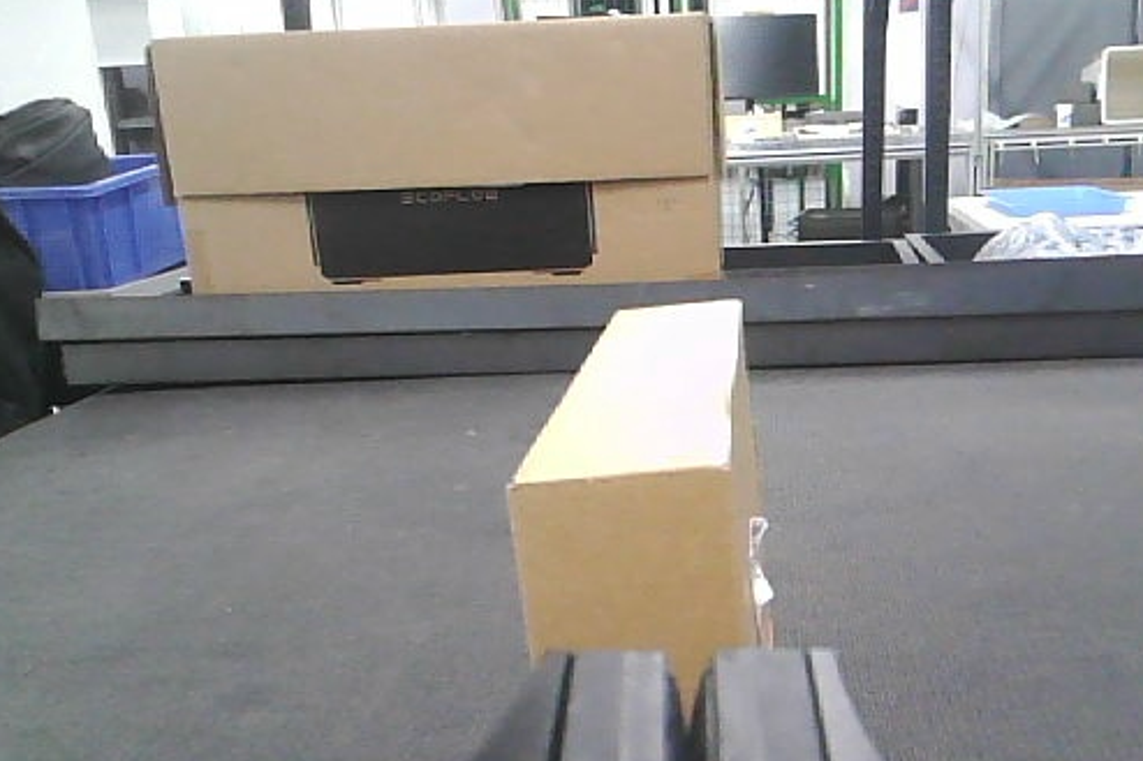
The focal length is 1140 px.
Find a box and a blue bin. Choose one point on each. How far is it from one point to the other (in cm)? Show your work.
Box: pixel (496, 151), depth ≈ 99.7 cm
Blue bin: pixel (105, 232), depth ≈ 176.8 cm
Offset in the image plane ≈ 71.2 cm
Depth offset = 176.8 - 99.7 = 77.1 cm
Total distance = √(offset in the image plane² + depth offset²) = √(71.2² + 77.1²) = 104.9 cm
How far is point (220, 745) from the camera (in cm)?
45.3
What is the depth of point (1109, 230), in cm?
166.6
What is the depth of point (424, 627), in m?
0.544
